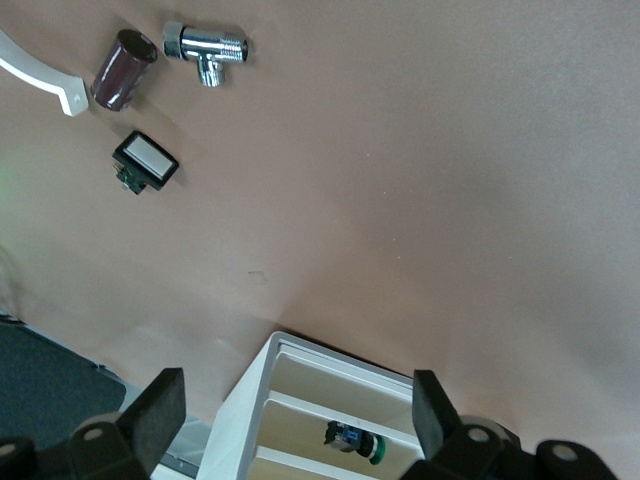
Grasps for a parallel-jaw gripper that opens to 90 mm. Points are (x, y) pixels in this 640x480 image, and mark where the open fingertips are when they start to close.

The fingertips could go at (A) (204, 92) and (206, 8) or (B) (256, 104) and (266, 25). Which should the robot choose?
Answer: A

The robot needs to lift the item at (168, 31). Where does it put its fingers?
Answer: [[209, 11], [211, 93]]

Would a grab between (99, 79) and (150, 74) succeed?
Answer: No

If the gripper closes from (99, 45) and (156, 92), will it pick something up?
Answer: Yes

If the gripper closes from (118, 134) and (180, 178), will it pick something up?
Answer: Yes

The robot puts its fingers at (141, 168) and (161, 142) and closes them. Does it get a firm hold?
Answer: Yes

